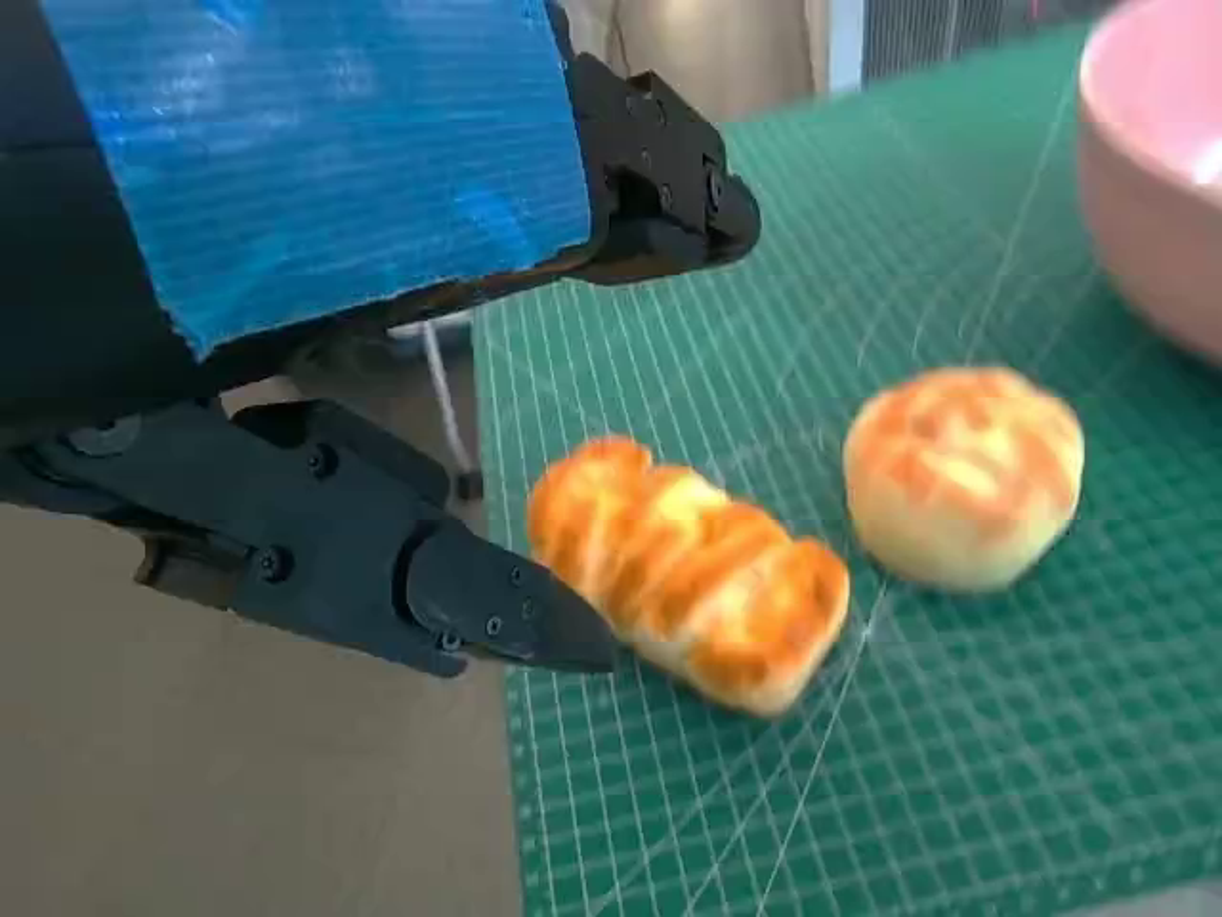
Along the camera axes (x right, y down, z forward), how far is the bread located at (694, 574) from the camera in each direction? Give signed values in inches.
1.0, 1.3, 8.6
